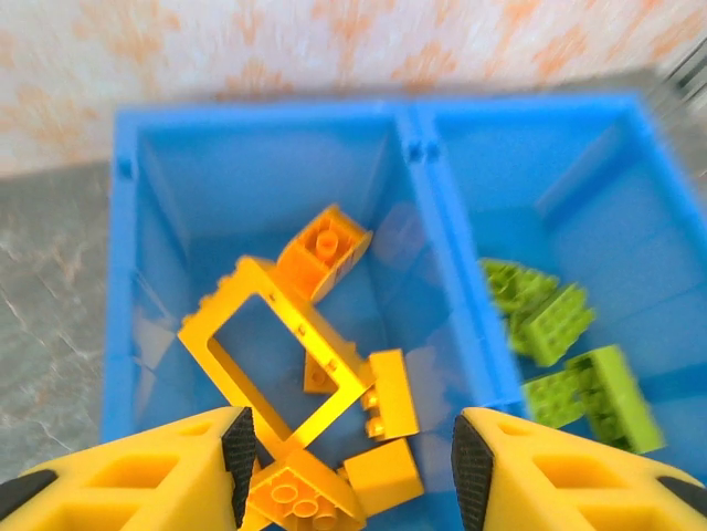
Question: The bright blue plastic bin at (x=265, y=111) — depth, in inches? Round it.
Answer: I'd say 9 in.

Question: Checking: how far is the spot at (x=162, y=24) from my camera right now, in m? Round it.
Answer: Roughly 0.26 m from the viewpoint.

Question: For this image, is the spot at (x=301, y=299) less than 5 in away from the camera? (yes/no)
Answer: No

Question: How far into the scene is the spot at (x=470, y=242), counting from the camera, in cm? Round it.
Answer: Looks like 21 cm.

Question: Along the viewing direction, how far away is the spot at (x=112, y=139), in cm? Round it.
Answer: Its depth is about 32 cm.

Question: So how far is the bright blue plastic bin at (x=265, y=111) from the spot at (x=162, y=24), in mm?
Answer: That's roughly 102 mm.

